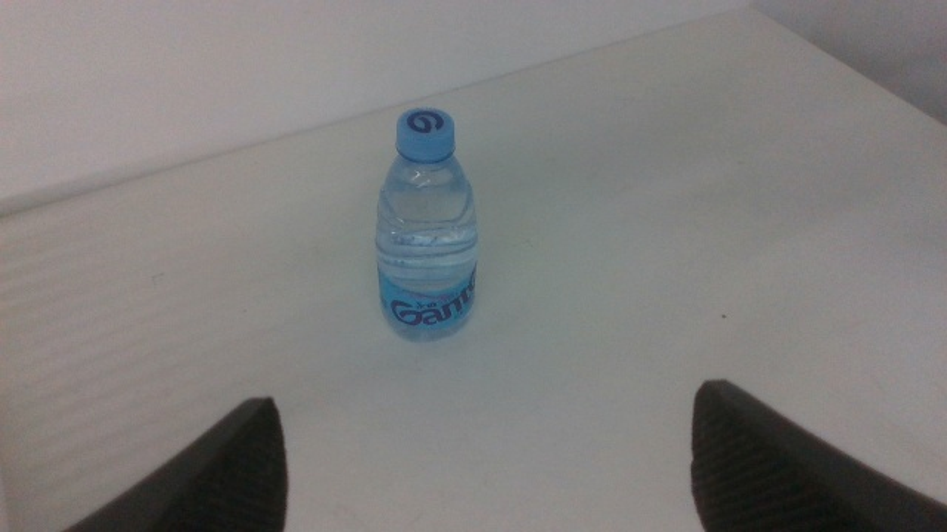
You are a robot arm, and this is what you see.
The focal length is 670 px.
How far should the hand move laterally to line up with the bottle near (425, 229)? Answer in a sentence. To line the gripper up with the bottle near (425, 229), it needs to move 31 mm to the left.
Along the tool's pointing axis, how far past the tip is the bottle near (425, 229)? Answer in a sentence. The approach-axis offset between the TCP and the bottle near (425, 229) is 271 mm.
